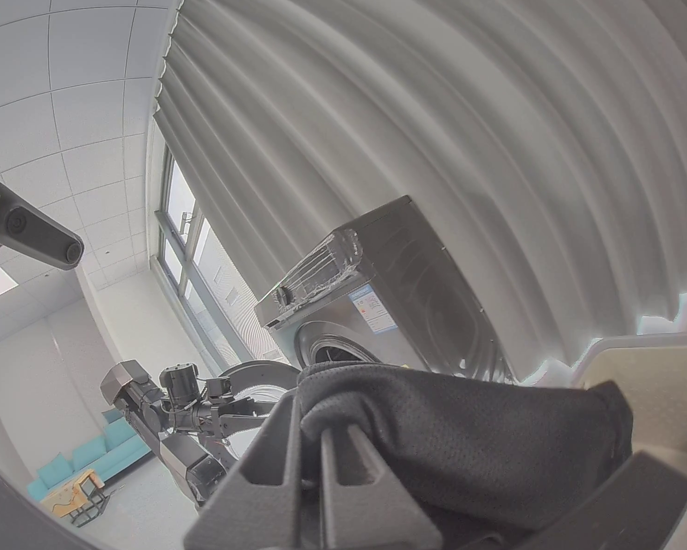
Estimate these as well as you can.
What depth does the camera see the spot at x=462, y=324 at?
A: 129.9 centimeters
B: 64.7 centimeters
B
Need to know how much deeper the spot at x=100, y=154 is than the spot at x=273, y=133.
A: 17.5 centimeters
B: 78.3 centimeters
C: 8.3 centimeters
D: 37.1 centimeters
D
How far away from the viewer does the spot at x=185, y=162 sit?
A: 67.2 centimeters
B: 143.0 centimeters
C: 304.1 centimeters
B
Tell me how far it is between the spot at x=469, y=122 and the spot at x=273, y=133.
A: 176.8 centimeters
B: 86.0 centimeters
B
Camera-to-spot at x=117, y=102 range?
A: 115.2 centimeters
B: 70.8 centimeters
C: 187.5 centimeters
A
